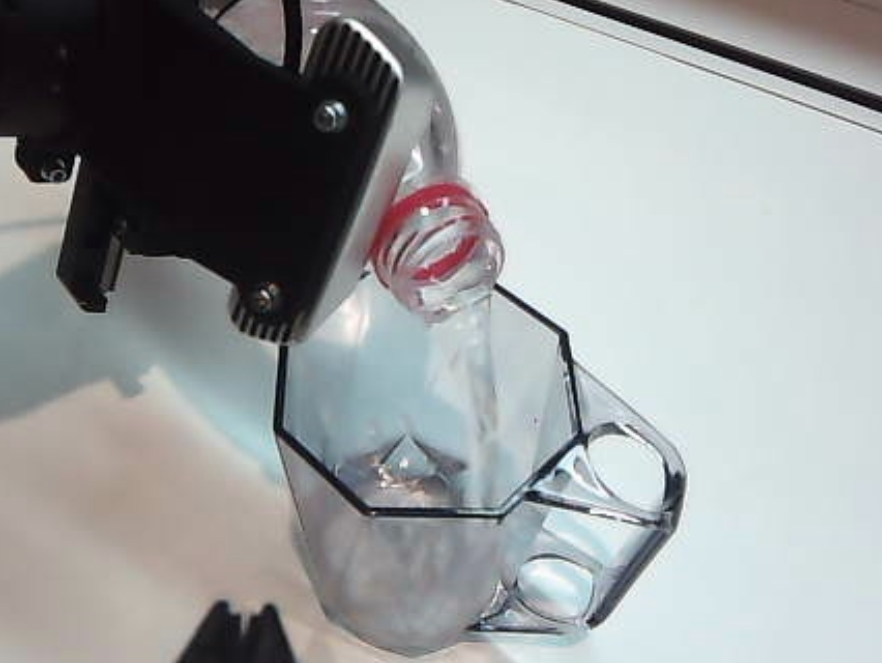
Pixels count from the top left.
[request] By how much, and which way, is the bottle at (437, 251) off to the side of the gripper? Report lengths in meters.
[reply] Roughly 0.030 meters right.
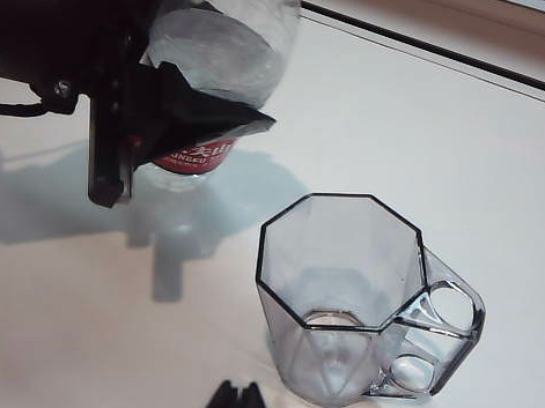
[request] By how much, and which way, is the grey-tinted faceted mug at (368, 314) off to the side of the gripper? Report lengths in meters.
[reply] Roughly 0.053 meters right.
